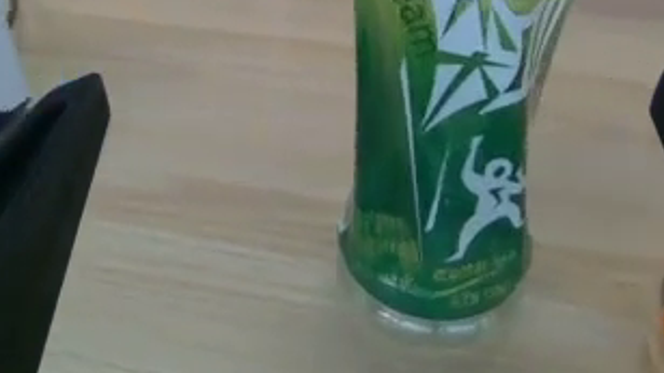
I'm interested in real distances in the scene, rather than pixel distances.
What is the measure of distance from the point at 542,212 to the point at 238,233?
5.36 inches

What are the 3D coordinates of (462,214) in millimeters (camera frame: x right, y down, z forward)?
(40, 8, 219)

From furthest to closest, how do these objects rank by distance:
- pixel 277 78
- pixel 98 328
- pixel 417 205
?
pixel 277 78
pixel 98 328
pixel 417 205

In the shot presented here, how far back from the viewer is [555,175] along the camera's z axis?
340mm

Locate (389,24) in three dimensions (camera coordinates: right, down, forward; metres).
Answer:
(0.015, -0.042, 0.181)

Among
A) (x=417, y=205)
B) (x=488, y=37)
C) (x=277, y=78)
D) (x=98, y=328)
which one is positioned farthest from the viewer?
(x=277, y=78)

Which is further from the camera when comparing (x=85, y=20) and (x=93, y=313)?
(x=85, y=20)

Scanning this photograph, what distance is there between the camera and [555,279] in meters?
0.289

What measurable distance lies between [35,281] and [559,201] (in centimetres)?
27.4

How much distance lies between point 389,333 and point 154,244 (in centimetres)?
10.8

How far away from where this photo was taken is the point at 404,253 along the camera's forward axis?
23.4 centimetres

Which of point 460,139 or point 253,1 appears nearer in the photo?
point 460,139

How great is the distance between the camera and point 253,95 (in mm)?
391

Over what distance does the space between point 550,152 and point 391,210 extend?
0.160m

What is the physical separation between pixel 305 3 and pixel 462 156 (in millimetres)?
301

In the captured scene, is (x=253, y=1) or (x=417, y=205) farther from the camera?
(x=253, y=1)

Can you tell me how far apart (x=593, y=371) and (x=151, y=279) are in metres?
0.172

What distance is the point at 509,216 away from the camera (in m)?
0.227

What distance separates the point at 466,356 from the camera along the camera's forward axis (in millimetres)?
263

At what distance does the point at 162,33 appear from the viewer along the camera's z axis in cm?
44.8

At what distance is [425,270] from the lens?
234mm

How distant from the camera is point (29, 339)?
0.090m

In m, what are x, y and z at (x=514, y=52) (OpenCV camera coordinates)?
(0.047, -0.035, 0.180)
